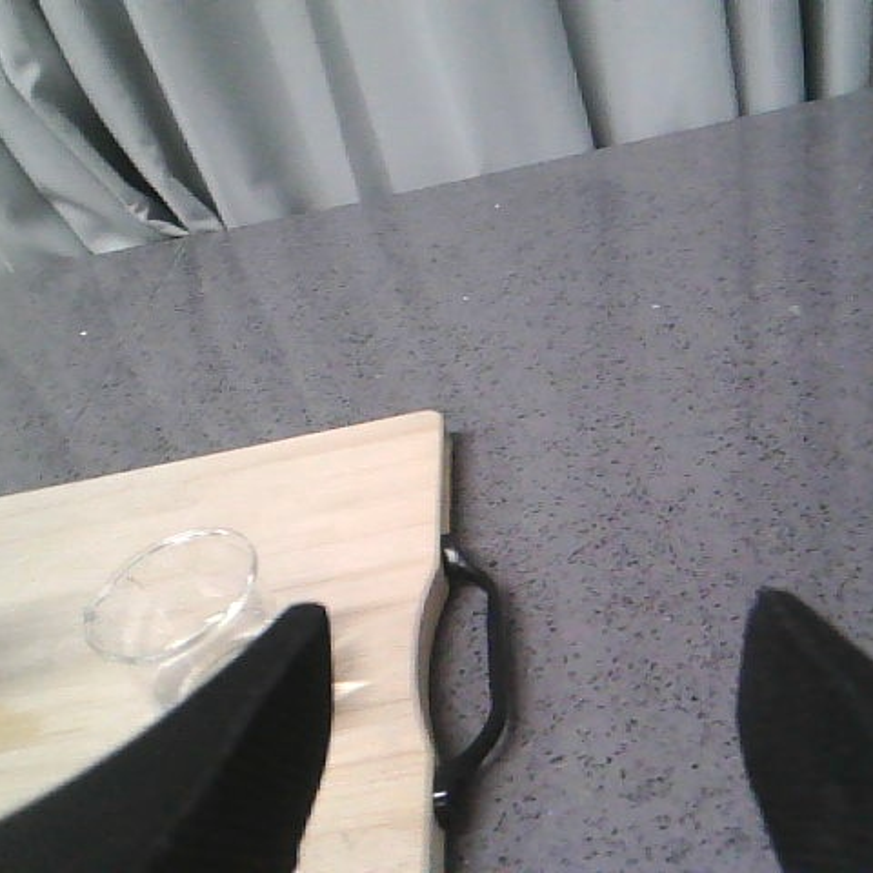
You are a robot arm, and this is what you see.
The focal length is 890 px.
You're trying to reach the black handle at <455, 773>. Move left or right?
left
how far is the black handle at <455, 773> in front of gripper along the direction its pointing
0.110 m
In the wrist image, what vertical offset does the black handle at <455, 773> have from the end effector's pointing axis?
0.119 m down
